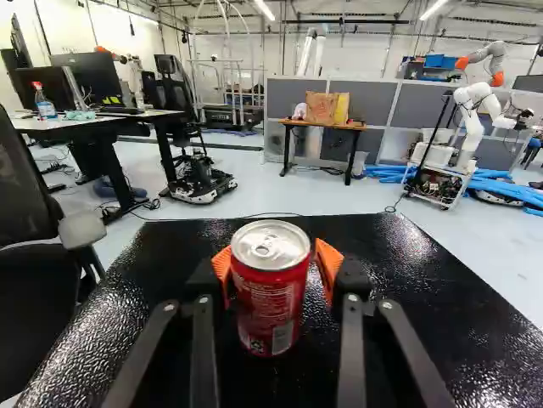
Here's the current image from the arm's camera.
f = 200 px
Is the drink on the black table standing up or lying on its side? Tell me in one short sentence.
It is standing upright.

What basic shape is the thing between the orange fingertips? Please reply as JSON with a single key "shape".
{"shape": "cylinder"}

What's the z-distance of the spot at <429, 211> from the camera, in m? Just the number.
2.15

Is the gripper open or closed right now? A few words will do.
Partly open, around a can

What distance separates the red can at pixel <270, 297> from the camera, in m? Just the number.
0.13

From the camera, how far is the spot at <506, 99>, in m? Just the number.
2.35

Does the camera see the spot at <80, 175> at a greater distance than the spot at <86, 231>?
yes

